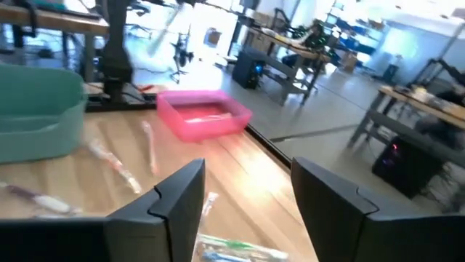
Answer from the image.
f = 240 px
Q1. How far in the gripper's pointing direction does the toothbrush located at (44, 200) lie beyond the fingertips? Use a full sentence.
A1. Depth-wise, along the approach, the toothbrush located at (44, 200) lies in front of the fingers by 21.2 cm.

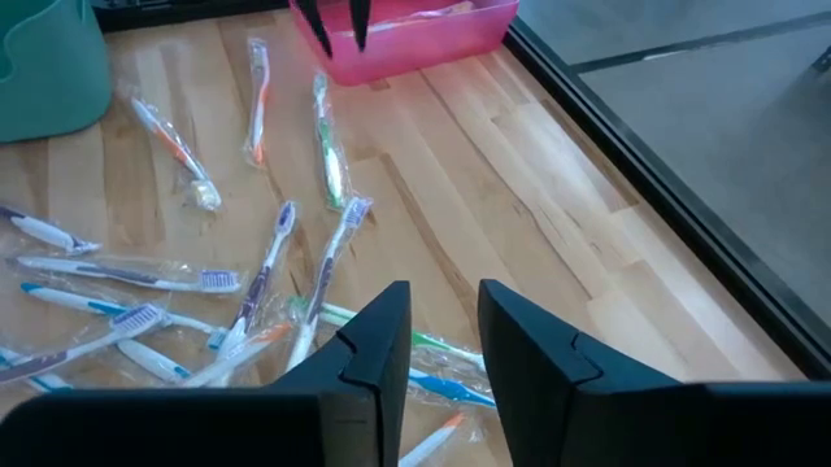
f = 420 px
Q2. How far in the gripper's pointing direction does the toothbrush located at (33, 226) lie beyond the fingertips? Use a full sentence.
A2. Depth-wise, along the approach, the toothbrush located at (33, 226) lies in front of the fingers by 22.4 cm.

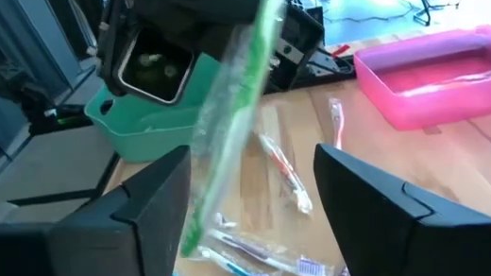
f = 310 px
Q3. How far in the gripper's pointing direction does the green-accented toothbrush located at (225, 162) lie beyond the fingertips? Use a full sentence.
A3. Depth-wise, along the approach, the green-accented toothbrush located at (225, 162) lies in front of the fingers by 1.8 cm.

